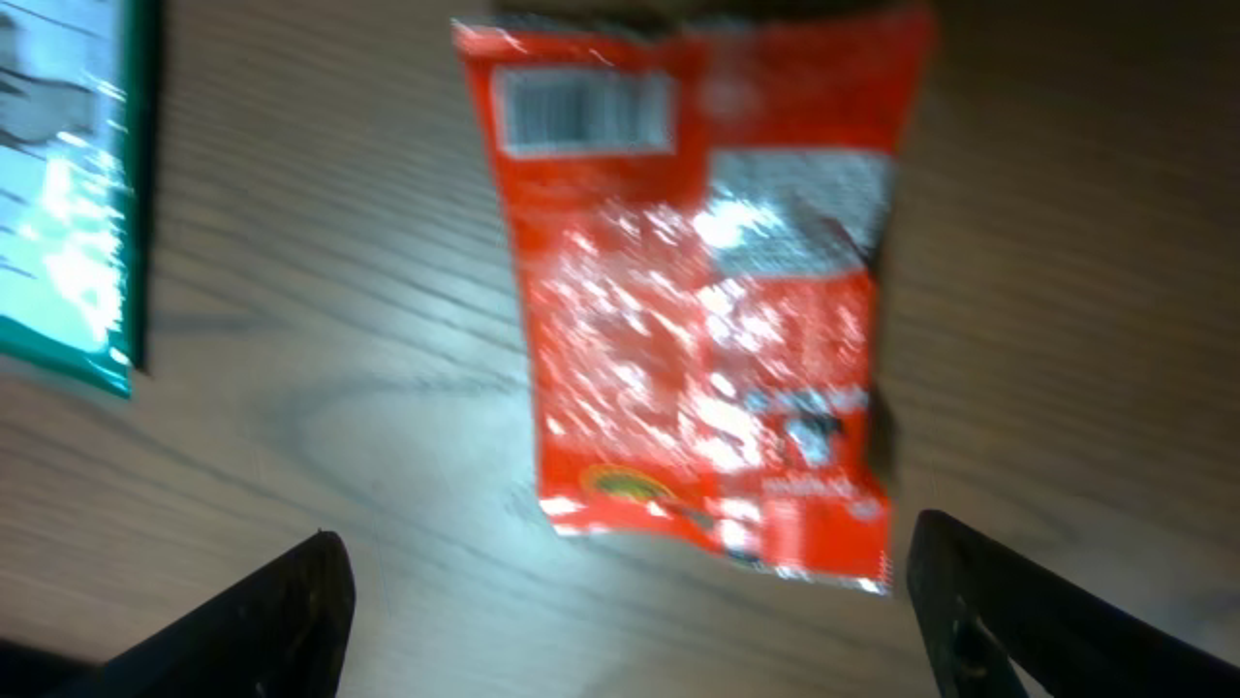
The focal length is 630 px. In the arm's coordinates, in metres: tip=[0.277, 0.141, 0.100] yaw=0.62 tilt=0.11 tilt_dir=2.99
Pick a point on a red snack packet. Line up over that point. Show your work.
Red snack packet: pixel (690, 146)
Spot straight below the gripper: (640, 370)
Gap right in the image ≈ 0.011 m
Gap up in the image ≈ 0.058 m
Image right, in the arm's axes = (cos(yaw), sin(yaw)) = (cos(0.62), sin(0.62)) = (0.814, 0.581)
Image up, in the arm's axes = (-sin(yaw), cos(yaw)) = (-0.581, 0.814)
Move = gap right * image right + gap up * image up = 0.011 * (0.814, 0.581) + 0.058 * (-0.581, 0.814) = (-0.025, 0.054) m
Target = tip + move = (0.277, 0.141) + (-0.025, 0.054) = (0.252, 0.195) m
Distance to move = sqrt((-0.025)^2 + 0.054^2) = 0.060 m
Already lined up (within 0.02 m)? 0.060 >= 0.02, so no
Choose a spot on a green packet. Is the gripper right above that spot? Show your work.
Green packet: pixel (80, 45)
Spot straight below the gripper: (640, 370)
Gap right in the image ≈ -0.152 m
Gap up in the image ≈ 0.083 m
Image right, in the arm's axes = (cos(yaw), sin(yaw)) = (cos(0.62), sin(0.62)) = (0.814, 0.581)
Image up, in the arm's axes = (-sin(yaw), cos(yaw)) = (-0.581, 0.814)
Move = gap right * image right + gap up * image up = -0.152 * (0.814, 0.581) + 0.083 * (-0.581, 0.814) = (-0.172, -0.021) m
Target = tip + move = (0.277, 0.141) + (-0.172, -0.021) = (0.105, 0.120) m
Distance to move = sqrt((-0.172)^2 + (-0.021)^2) = 0.173 m
Lined up (within 0.02 m)? 0.173 >= 0.02, so no
